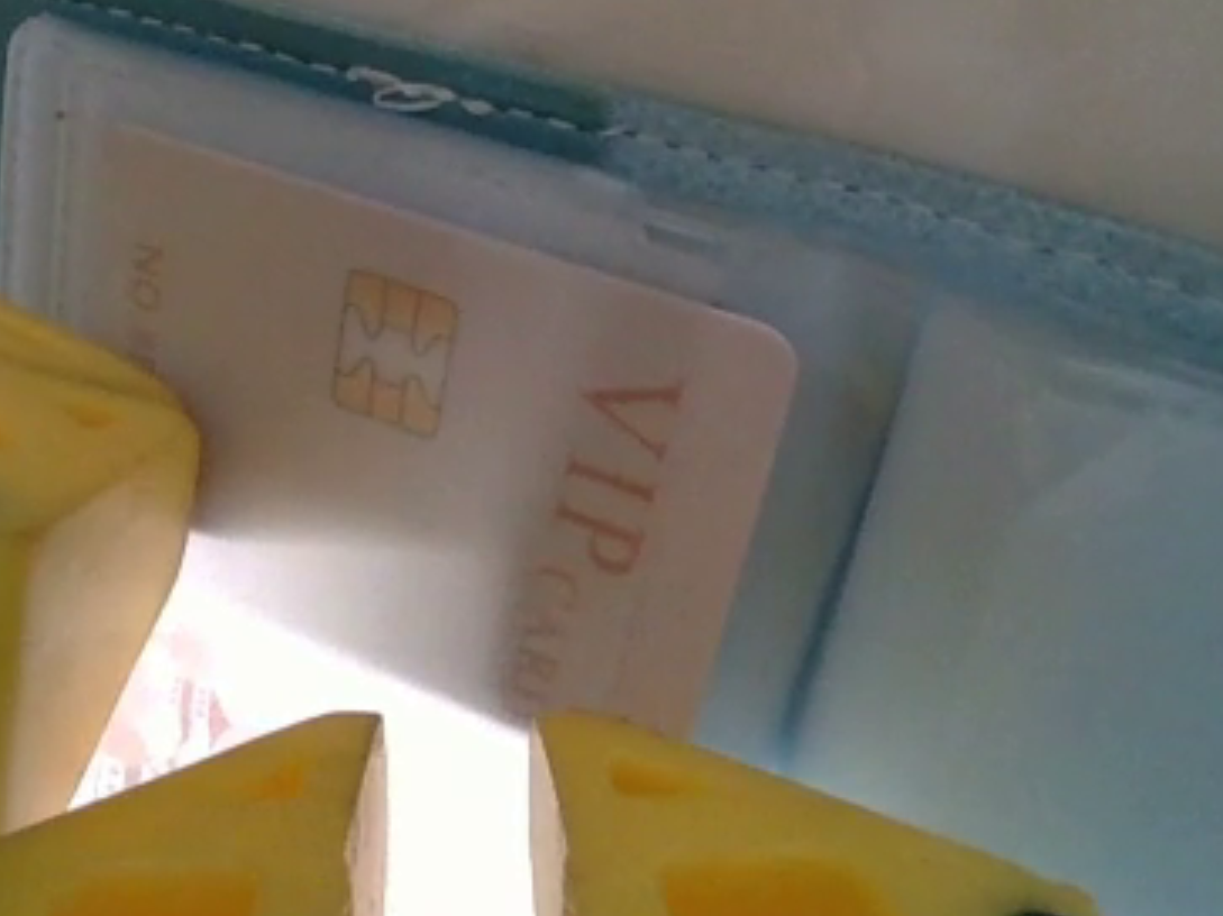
If this photo were printed and then turned round through a half circle, which side would the card holder at 1130,570 be on, left or right?
a. right
b. left
b. left
Suppose a sheet of paper hides the photo's right half. Would most of the card holder at 1130,570 be hidden?
a. yes
b. no
a. yes
